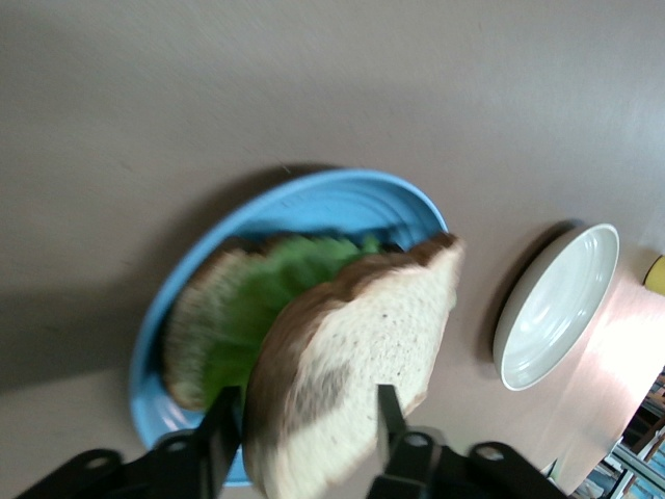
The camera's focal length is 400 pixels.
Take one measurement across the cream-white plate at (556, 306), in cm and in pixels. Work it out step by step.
Actual span ≈ 18.9 cm
Opposite edges: (502, 383), (602, 223)
Span in pixels = √((602 − 502)² + (383 − 223)²) = 189 px
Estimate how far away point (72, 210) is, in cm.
15.2
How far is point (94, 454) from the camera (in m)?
0.106
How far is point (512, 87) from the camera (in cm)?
26.8
